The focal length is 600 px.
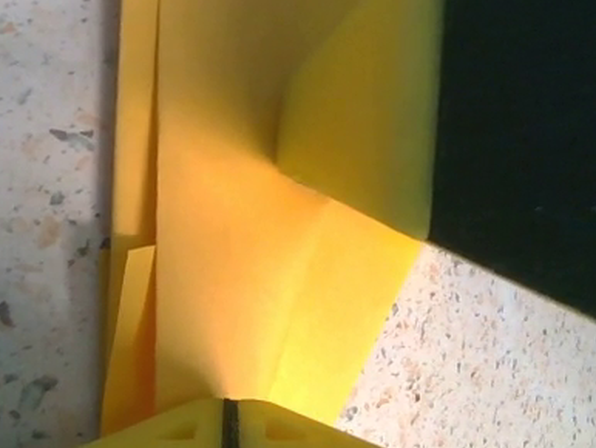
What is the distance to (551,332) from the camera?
22.4cm

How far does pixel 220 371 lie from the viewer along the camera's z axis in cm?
10.1

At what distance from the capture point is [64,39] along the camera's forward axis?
0.081 m

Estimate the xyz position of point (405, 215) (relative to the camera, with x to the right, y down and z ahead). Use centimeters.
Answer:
(1.2, -0.1, 6.8)

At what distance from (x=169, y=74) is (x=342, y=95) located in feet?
0.091

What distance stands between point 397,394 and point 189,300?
73 mm

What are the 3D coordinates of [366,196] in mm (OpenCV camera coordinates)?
(8, -3, 75)

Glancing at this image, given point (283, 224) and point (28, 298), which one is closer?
point (28, 298)

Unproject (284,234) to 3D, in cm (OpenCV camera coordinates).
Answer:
(-0.3, 0.2, 11.1)

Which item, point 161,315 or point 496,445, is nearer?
point 161,315

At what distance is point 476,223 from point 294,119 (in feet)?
0.146

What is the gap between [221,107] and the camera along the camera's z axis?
0.325ft

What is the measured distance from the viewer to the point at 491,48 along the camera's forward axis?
64mm

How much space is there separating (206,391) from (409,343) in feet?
0.223

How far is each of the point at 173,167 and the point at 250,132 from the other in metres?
0.018

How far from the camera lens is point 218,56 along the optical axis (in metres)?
0.098

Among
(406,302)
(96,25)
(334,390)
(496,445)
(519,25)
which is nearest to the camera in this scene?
(519,25)

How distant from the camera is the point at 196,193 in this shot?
0.315 ft

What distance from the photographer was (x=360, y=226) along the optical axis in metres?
0.131

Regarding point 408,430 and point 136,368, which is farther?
point 408,430

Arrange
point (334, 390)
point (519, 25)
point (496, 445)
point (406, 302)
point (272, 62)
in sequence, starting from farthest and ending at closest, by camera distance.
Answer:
point (496, 445) → point (406, 302) → point (334, 390) → point (272, 62) → point (519, 25)

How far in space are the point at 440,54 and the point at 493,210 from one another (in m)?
0.018

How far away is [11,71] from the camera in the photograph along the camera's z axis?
0.246ft
